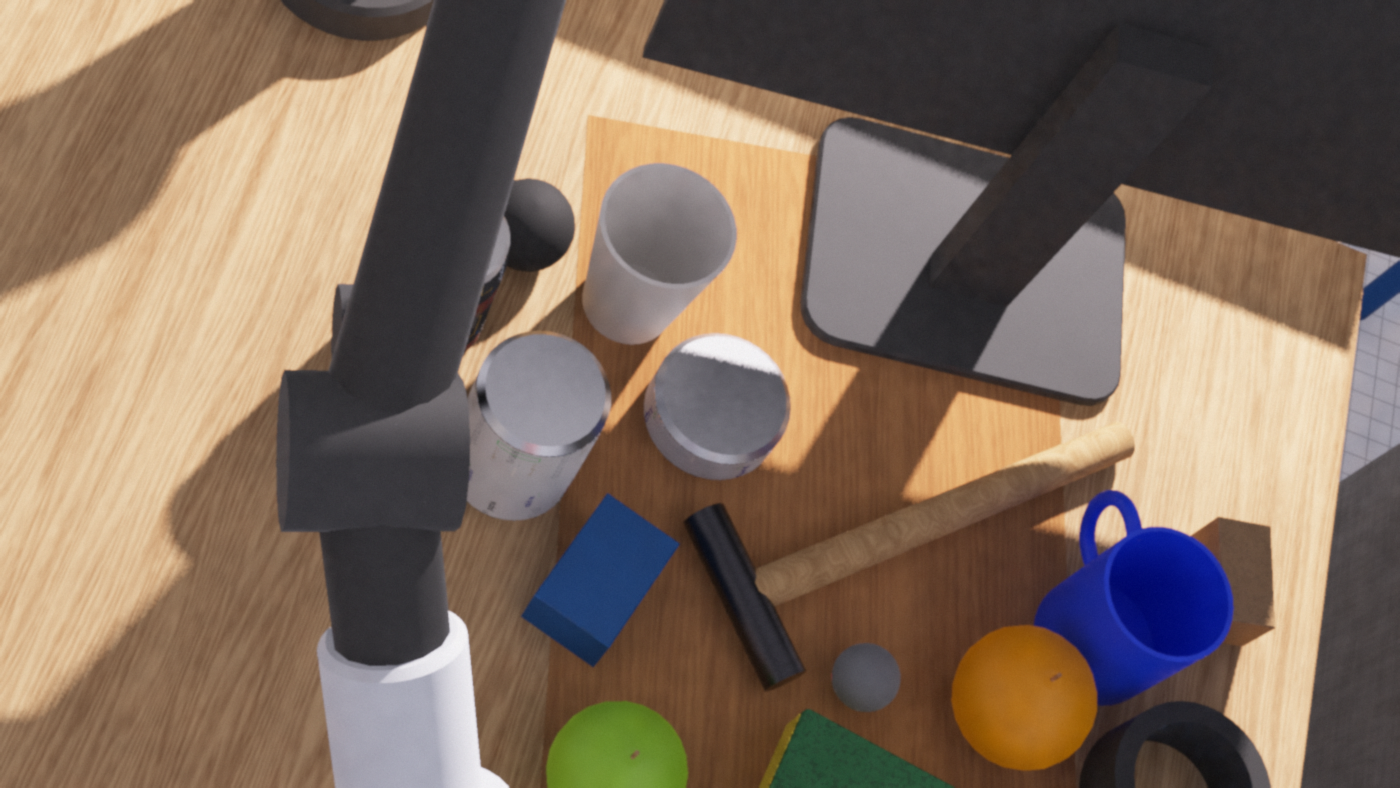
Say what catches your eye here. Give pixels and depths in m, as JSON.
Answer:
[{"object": "ball", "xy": [538, 225], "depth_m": 1.172}, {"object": "can", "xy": [717, 406], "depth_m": 1.177}]

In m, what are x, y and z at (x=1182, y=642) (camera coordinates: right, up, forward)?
(0.290, -0.149, 1.189)

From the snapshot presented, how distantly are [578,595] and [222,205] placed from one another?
1.060ft

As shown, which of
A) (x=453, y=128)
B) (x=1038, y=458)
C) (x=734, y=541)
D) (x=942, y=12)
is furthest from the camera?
(x=1038, y=458)

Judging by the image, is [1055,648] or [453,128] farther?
[1055,648]

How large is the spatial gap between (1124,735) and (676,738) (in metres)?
0.272

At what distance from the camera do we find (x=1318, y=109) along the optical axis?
3.625ft

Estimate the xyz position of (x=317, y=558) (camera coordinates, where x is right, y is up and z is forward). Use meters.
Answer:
(-0.215, -0.092, 1.111)

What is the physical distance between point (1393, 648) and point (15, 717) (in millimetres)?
1015

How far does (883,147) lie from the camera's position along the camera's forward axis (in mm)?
1316

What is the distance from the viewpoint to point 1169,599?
47.40 inches

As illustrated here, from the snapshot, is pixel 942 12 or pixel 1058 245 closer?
pixel 942 12

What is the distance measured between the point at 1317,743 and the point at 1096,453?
479 millimetres

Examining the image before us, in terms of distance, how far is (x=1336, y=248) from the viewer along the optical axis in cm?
140.0

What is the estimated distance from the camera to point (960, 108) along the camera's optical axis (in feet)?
3.759

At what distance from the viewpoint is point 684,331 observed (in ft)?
4.040

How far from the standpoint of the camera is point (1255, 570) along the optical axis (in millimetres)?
1226

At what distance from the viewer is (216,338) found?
1.147 meters
